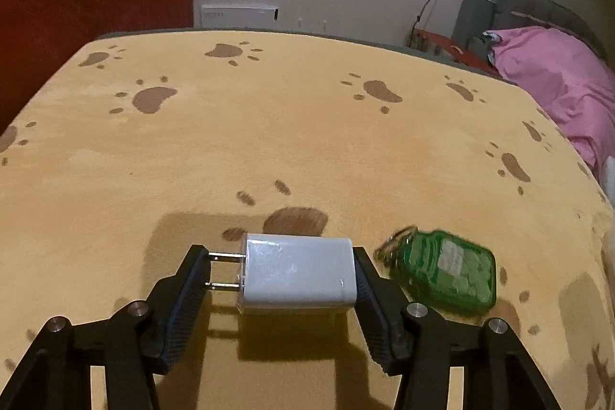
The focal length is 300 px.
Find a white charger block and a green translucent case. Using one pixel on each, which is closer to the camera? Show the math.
White charger block: at (287, 272), depth ≈ 10.1 cm
Green translucent case: at (446, 270), depth ≈ 12.9 cm
Compare the depths: 10.1 < 12.9
Closer: white charger block
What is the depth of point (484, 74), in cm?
40.5
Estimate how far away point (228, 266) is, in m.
0.143
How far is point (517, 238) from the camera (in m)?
0.169
